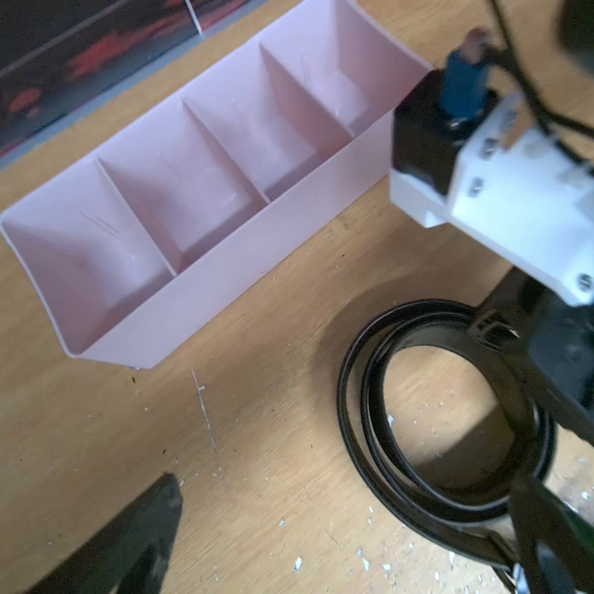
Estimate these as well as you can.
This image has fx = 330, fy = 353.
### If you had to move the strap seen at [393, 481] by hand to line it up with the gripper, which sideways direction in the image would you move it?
left

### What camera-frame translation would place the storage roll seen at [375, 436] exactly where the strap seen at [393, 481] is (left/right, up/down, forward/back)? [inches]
right: 0.4 inches, down: 0.9 inches, back: 0.4 inches

